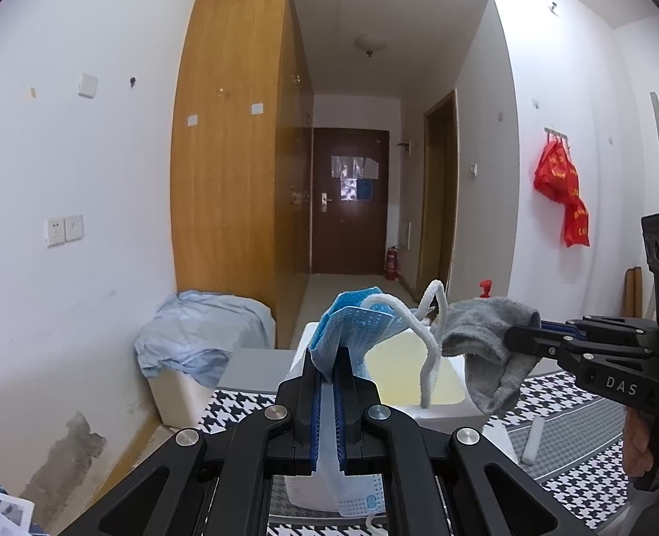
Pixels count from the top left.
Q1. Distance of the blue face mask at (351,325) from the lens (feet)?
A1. 0.3 ft

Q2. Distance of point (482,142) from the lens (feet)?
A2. 5.1 ft

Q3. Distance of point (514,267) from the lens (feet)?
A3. 4.3 ft

